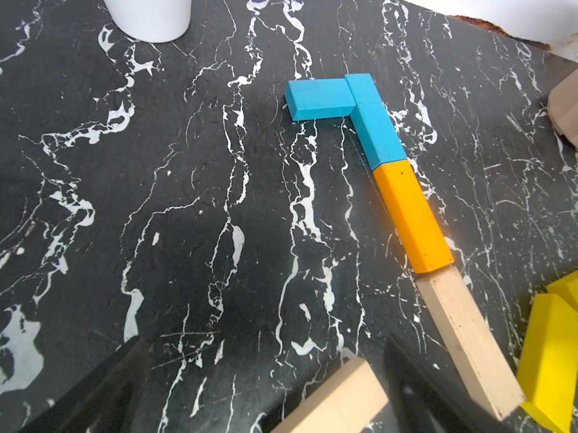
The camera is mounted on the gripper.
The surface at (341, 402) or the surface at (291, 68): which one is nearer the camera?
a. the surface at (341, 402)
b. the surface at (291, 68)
a.
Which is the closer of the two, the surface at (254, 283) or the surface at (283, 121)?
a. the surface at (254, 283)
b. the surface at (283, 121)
a.
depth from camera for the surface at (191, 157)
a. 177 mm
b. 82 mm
a.
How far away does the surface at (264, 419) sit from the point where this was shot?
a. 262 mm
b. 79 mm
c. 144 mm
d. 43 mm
c.
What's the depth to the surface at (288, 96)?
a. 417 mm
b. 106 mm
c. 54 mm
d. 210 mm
d.
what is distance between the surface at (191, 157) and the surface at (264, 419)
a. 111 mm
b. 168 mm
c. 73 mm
b.
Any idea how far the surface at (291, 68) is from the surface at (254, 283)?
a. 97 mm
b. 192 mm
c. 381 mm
b.
